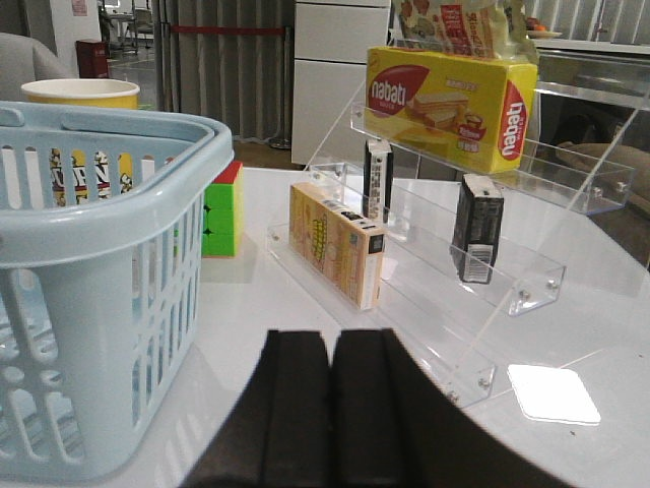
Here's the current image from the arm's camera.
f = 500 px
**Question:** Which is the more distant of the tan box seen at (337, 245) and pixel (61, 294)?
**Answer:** tan box seen at (337, 245)

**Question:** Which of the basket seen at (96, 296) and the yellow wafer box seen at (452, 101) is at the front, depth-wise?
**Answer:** basket

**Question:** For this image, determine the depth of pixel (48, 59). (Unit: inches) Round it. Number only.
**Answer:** 63

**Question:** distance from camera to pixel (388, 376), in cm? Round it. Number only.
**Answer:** 10

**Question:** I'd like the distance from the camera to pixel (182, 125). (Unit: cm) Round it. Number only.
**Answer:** 39

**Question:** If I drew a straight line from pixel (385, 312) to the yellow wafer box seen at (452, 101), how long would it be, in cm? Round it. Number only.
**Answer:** 21

